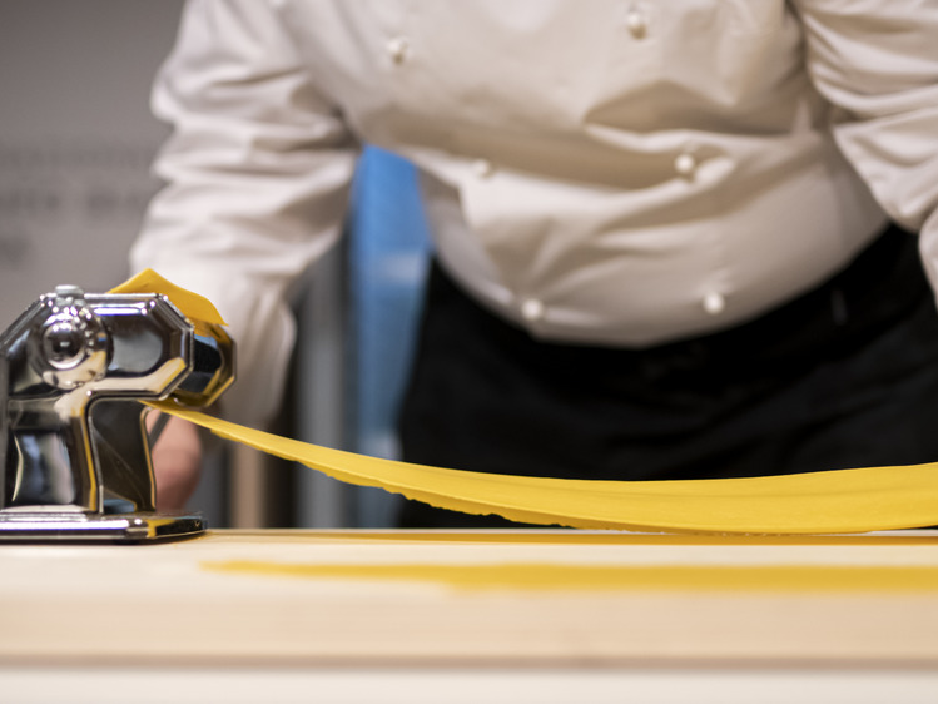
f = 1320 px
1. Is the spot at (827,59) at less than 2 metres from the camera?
Yes
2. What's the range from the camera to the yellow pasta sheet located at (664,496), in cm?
76.8 centimetres
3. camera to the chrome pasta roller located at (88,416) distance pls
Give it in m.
0.739 metres
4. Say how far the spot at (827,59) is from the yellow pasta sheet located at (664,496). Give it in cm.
43.7 centimetres
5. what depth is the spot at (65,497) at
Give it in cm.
73.9 centimetres
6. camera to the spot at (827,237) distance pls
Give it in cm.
117.7 centimetres
